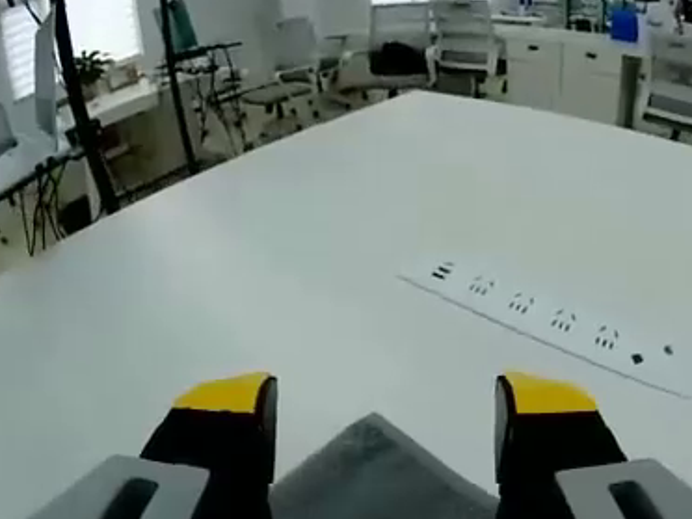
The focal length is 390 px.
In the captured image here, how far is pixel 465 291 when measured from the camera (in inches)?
13.98

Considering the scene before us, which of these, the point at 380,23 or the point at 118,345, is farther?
the point at 380,23

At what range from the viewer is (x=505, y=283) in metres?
0.354

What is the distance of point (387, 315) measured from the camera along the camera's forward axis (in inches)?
13.58

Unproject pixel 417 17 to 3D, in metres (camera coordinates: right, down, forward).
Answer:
(0.489, -1.682, 2.336)

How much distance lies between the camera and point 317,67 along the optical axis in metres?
3.035

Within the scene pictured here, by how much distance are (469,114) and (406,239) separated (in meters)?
0.495

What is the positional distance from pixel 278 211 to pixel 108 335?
275 mm

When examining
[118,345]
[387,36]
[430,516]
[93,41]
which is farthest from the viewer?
[93,41]

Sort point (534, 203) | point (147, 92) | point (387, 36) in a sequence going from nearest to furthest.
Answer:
point (534, 203) → point (147, 92) → point (387, 36)

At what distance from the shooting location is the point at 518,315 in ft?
1.046

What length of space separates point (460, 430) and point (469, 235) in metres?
0.241

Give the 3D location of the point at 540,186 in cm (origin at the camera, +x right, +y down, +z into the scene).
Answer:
(26.9, -9.5, 49.0)

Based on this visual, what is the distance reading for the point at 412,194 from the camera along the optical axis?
20.40 inches

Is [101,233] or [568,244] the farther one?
[101,233]

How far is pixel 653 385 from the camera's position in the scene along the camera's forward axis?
0.225m

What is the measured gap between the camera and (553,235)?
0.400m

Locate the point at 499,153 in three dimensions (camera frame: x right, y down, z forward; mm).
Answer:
(251, -170, 591)

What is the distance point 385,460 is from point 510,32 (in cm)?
268.8

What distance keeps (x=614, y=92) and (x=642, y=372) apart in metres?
2.292

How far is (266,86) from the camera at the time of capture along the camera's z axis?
284.9 cm

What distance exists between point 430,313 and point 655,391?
8.21 inches

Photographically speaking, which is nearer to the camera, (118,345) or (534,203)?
(118,345)
